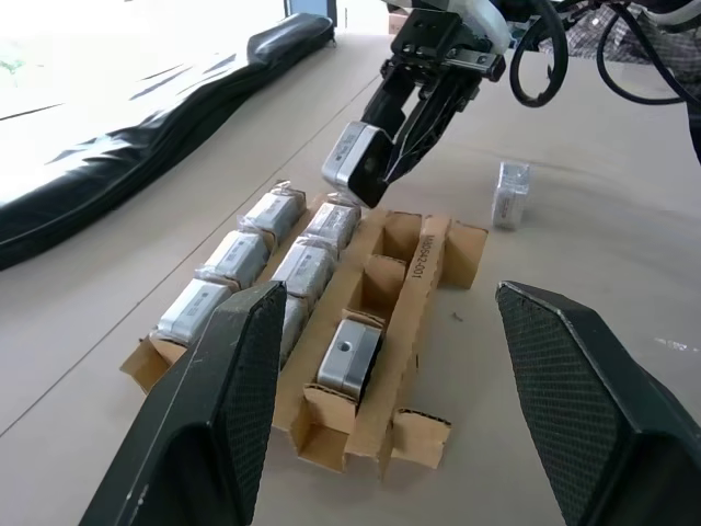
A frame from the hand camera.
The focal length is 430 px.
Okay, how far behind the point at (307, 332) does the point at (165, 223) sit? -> approx. 121 millimetres
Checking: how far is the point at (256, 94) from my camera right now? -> approx. 538 millimetres
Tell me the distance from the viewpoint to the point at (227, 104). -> approx. 483 millimetres
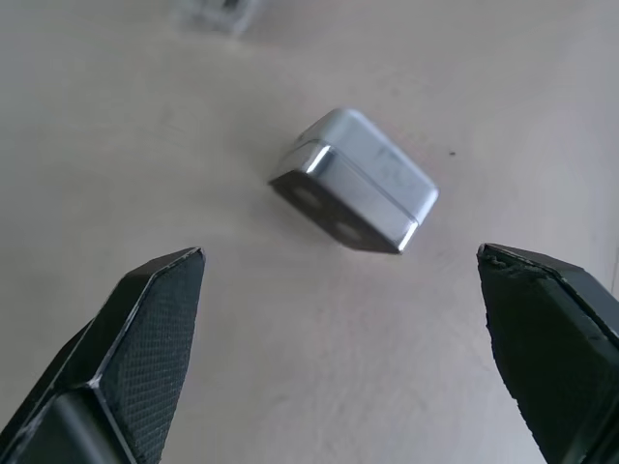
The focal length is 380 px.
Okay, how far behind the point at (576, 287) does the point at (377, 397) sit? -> approx. 71 millimetres
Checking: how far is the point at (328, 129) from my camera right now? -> approx. 103 millimetres
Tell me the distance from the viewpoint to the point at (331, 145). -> approx. 102 millimetres
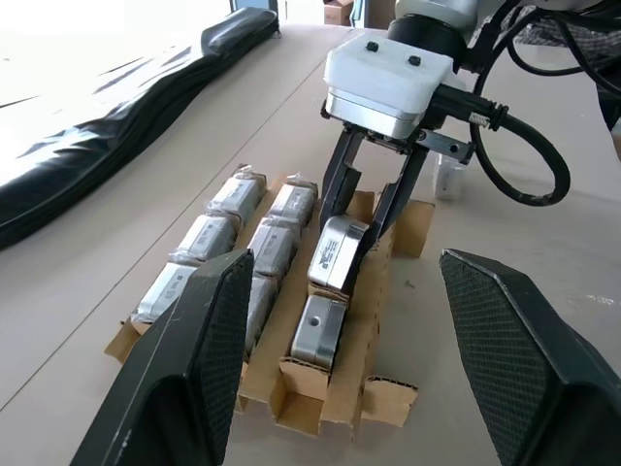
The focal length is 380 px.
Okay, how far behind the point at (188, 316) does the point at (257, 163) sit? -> approx. 322 millimetres
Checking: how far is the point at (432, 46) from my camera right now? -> approx. 202 millimetres
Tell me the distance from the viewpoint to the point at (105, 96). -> approx. 405 millimetres
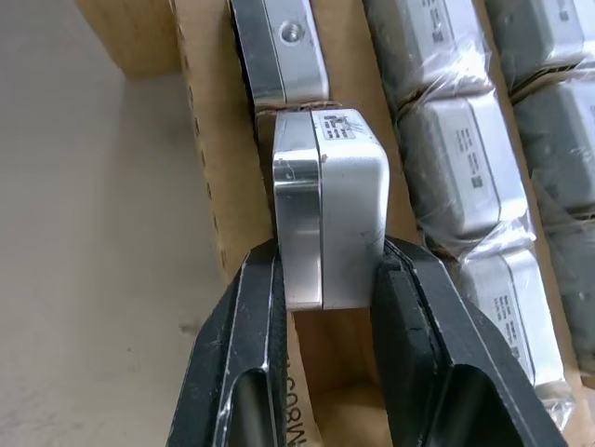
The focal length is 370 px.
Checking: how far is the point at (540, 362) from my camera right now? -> approx. 96 millimetres
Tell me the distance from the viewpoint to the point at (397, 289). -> approx. 70 millimetres
